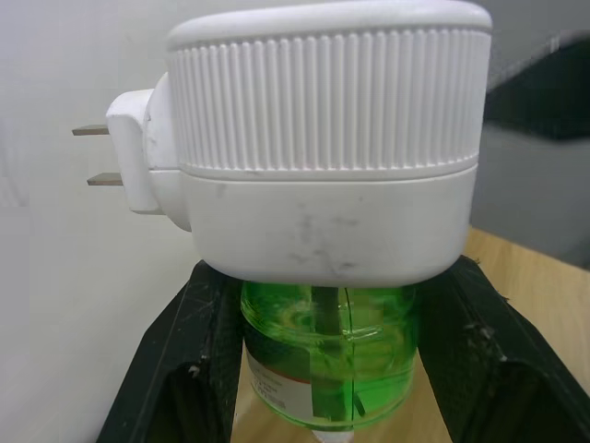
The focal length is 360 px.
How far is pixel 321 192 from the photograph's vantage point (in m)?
0.057

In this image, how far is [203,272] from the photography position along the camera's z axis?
0.260 feet

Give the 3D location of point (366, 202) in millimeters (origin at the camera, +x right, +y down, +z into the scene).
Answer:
(11, -3, 56)

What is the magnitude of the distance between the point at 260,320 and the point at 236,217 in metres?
0.028

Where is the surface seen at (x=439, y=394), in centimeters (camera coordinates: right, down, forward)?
(3.2, 3.8, 7.8)

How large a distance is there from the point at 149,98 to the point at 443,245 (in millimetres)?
61

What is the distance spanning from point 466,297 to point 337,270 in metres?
0.027

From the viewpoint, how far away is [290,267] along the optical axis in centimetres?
6.2

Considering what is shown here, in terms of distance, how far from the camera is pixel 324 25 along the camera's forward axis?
5.4 cm

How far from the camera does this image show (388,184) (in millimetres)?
56

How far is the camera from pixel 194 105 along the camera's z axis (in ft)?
0.193

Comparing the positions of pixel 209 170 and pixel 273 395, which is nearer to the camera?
pixel 209 170

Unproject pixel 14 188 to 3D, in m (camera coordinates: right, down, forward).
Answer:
(-0.108, -0.012, 0.139)

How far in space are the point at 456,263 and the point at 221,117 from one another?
0.183 feet

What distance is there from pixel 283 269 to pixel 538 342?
0.157ft

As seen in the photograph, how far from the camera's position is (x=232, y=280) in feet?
0.258

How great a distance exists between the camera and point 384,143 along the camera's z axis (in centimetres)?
5.5

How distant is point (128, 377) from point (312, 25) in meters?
0.064

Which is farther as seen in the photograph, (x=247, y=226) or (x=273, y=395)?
(x=273, y=395)

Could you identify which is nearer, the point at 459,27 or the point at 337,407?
the point at 459,27

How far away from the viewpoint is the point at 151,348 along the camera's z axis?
0.207ft
